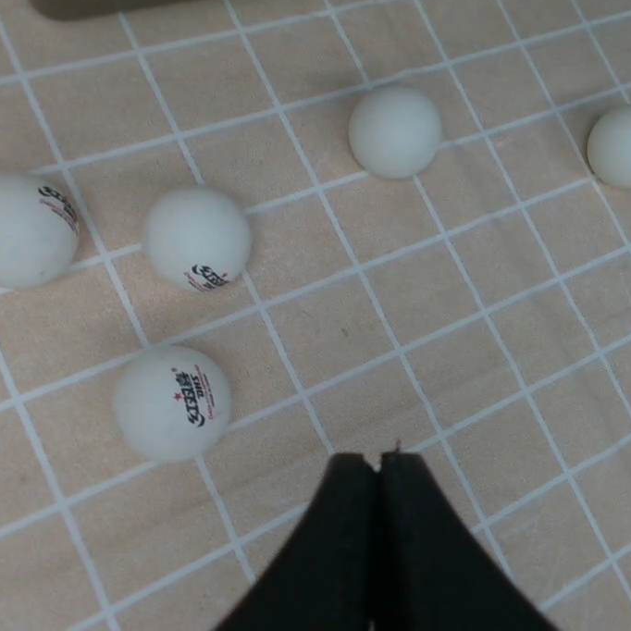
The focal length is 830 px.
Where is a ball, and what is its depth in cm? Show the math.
Pixel: (14, 220)
Edges: (15, 173), (15, 288)
Apparent size = 288 - 173 = 115 px
Physical size ≈ 3.9 cm
Depth = focal length · physical size / apparent size = 830 · 3.9 / 115 = 28.1 cm
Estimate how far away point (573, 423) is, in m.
0.380
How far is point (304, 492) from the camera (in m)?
0.323
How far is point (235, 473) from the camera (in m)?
0.315
